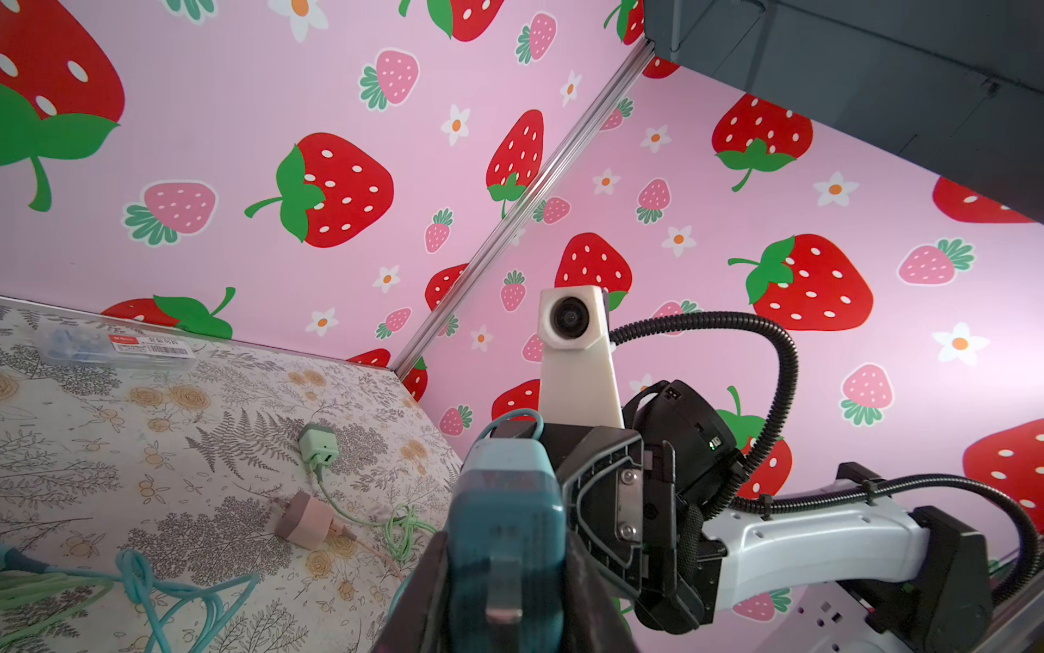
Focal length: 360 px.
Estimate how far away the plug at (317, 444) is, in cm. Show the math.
True span ≈ 5.7 cm
Edge pixels: (313, 422), (322, 466)
Apparent span = √((322 - 313)² + (466 - 422)²) = 45 px
Depth = focal length · true span / apparent span = 360 · 5.7 / 45 = 45.6 cm
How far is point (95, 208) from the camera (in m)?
0.40
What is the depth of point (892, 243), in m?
0.62
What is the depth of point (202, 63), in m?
0.39
